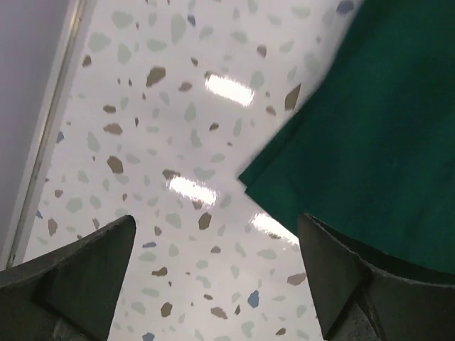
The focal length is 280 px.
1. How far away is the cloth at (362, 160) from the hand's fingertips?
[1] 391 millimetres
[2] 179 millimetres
2
